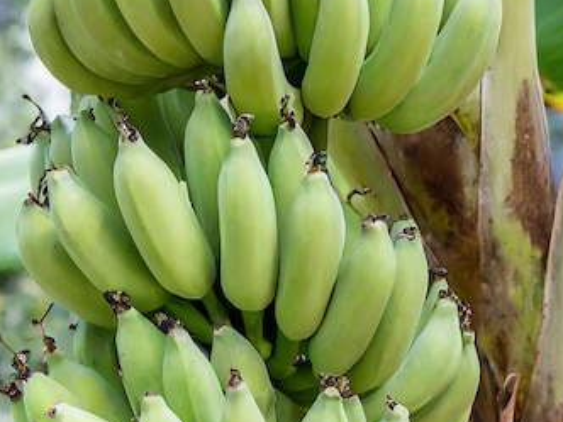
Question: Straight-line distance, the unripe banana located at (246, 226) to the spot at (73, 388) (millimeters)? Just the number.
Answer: 167

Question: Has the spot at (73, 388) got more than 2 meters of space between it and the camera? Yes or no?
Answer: No

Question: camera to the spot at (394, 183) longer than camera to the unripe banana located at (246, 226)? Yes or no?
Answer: Yes

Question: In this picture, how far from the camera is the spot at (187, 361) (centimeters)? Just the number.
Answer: 109.6

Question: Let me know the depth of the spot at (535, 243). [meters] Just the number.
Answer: 1.376

